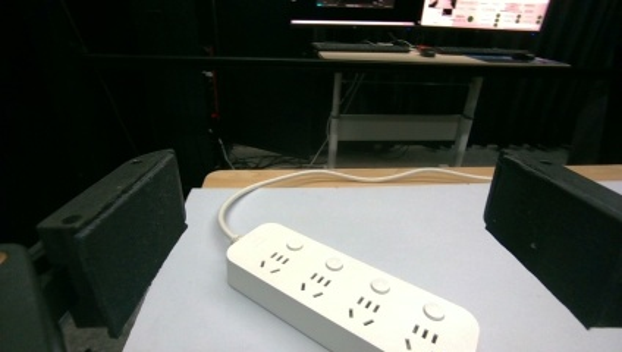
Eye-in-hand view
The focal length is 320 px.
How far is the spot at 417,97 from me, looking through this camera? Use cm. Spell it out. two hundred thirty-one centimetres
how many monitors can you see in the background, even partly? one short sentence Two monitors are partly visible in the background.
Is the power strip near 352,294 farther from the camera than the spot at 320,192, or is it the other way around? the spot at 320,192
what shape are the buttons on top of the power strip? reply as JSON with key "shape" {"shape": "round"}
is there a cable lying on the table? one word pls Yes
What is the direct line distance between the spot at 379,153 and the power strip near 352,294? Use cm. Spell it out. two hundred nineteen centimetres
